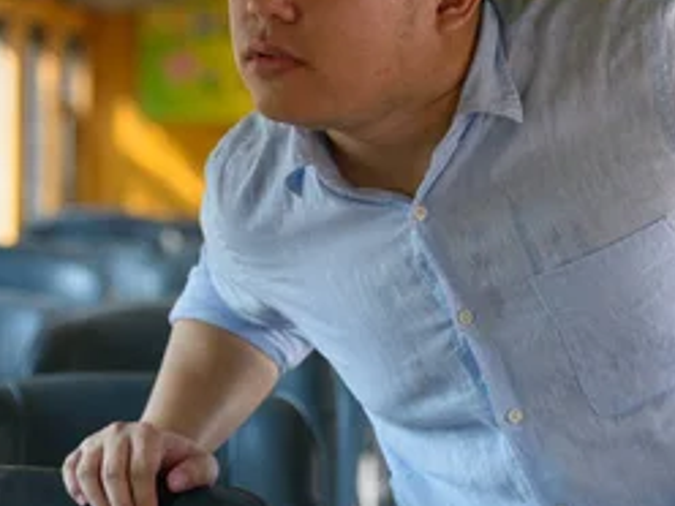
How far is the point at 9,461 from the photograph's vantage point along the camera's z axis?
11.9ft

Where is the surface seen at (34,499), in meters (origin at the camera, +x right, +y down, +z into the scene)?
(-0.33, 0.27, 2.63)

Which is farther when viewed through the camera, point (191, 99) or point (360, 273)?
point (191, 99)

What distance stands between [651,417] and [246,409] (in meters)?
0.53

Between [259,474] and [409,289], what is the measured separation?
132cm

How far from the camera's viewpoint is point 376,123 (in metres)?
2.26

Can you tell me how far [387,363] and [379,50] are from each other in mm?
341

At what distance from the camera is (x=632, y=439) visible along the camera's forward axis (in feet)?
7.42

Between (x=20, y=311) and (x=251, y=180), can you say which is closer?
(x=251, y=180)

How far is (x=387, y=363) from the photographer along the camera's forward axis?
7.79ft

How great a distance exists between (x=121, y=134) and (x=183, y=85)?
2.24 ft

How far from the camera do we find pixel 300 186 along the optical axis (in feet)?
7.86

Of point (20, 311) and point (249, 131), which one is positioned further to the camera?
point (20, 311)

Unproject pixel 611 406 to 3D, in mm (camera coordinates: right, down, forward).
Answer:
(254, 143, 2262)

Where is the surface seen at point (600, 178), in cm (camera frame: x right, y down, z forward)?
(24, -7, 226)

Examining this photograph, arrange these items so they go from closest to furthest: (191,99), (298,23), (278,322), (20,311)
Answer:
(298,23) < (278,322) < (20,311) < (191,99)

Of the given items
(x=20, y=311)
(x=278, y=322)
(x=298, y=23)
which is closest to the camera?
(x=298, y=23)

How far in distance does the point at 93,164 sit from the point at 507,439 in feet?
59.9

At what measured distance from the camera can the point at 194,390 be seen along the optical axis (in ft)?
8.47

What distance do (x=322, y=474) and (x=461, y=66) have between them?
1486mm

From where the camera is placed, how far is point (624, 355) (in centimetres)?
225

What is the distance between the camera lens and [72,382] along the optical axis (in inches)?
149

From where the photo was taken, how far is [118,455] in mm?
2503
